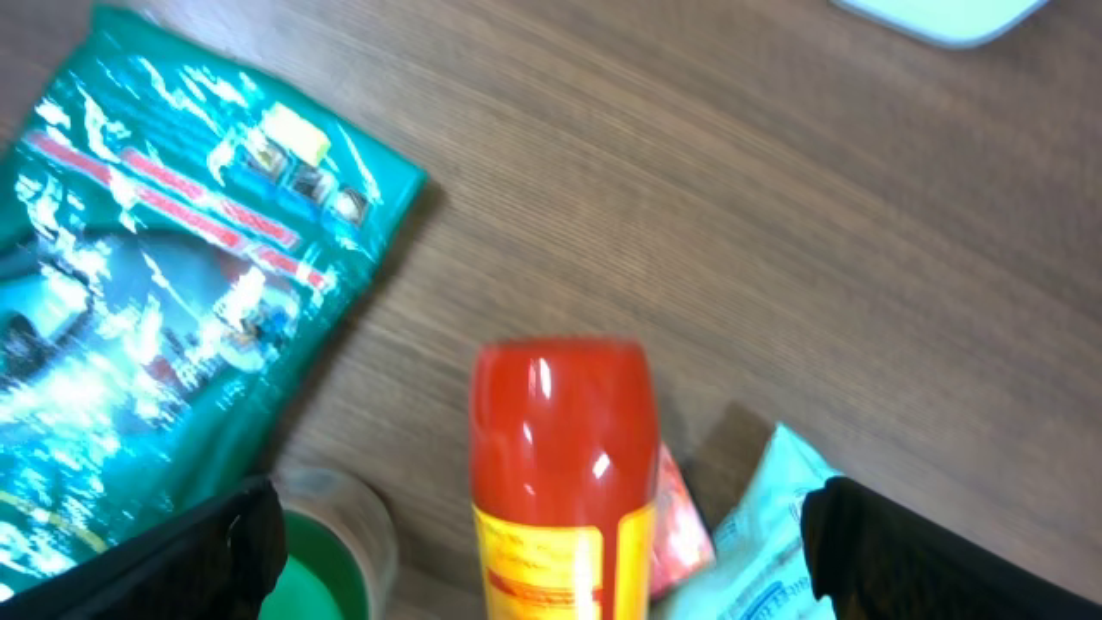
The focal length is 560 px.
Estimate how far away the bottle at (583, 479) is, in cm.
16.5
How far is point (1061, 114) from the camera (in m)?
0.28
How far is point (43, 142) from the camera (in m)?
0.20
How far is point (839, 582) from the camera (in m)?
0.09
